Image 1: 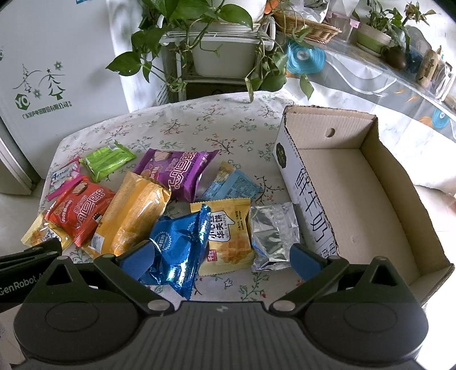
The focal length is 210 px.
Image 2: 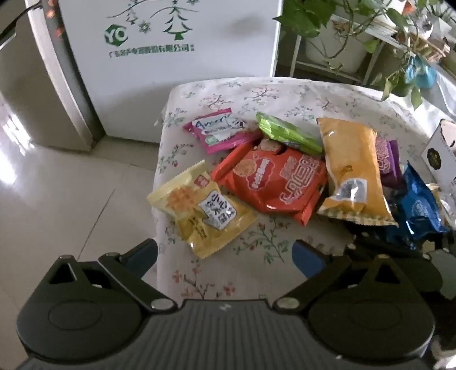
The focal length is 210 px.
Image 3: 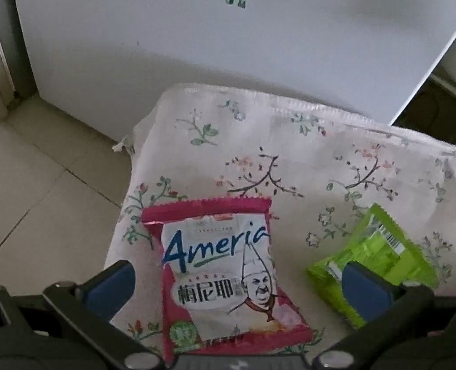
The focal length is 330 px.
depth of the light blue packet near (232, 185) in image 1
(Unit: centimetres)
The camera is 26.7 cm from the light blue packet near (232, 185) in image 1.
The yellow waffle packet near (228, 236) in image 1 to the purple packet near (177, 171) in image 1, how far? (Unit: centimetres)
10.1 cm
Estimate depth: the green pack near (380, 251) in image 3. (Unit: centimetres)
Close to 17.6 cm.
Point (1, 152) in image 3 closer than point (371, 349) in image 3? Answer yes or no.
no
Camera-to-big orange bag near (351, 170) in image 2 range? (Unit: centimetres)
About 16.4 cm.
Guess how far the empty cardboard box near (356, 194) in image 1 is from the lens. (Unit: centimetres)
About 27.7 cm from the camera.
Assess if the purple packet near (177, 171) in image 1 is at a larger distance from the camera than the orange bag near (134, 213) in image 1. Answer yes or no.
yes
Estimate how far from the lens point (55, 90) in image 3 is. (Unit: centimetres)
I'd say 47.6 cm.
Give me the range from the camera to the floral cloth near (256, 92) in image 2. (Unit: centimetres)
Close to 33.8 cm.
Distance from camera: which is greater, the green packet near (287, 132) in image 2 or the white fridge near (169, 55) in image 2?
The white fridge is the more distant one.
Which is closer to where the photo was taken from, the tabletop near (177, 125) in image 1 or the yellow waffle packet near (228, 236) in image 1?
The yellow waffle packet.
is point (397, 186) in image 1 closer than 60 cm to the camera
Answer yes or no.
yes
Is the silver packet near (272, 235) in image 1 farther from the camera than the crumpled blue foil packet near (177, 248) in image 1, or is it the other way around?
The farther one is the silver packet.
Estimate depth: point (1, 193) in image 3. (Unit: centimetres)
Depth: 44.6 cm.
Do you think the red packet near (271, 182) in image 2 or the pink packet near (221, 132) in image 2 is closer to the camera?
The nearer one is the red packet.
